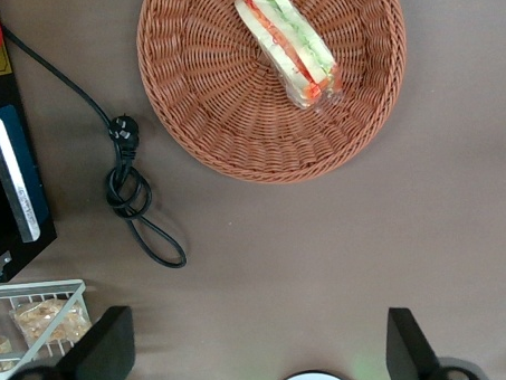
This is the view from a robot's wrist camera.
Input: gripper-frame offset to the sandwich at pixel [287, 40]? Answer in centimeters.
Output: The three-part move needed to put the fingertips on the sandwich at pixel [287, 40] is 0.6 centimeters to the right, 14.0 centimeters up and 29.3 centimeters forward.
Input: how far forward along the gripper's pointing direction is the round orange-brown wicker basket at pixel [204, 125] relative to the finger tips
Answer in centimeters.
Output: The round orange-brown wicker basket at pixel [204, 125] lies ahead of the gripper tips, along the gripper axis, by 38.1 centimeters.
